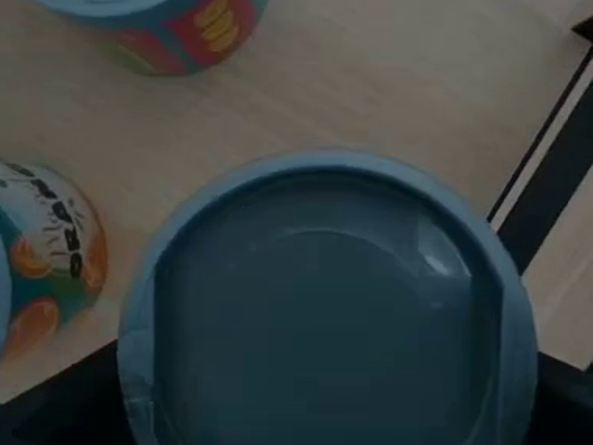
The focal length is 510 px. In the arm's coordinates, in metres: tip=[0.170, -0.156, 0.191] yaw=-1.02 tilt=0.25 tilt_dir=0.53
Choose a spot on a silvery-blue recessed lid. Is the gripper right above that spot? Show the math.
Silvery-blue recessed lid: pixel (325, 344)
Spot straight below the gripper: (318, 350)
Offset right in the image: about -0.001 m
Offset up in the image: about 0.009 m
Image right, in the arm's axes = (cos(yaw), sin(yaw)) = (cos(-1.02), sin(-1.02)) = (0.523, -0.852)
Image up, in the arm's axes = (-sin(yaw), cos(yaw)) = (0.852, 0.523)
Move = offset right * image right + offset up * image up = -0.001 * (0.523, -0.852) + 0.009 * (0.852, 0.523) = (0.007, 0.006) m
Goal = tip + move = (0.170, -0.156) + (0.007, 0.006) = (0.177, -0.150) m
Length of the move = sqrt(0.007^2 + 0.006^2) = 0.009 m
Lined up (within 0.02 m)? 0.009 < 0.02, so yes
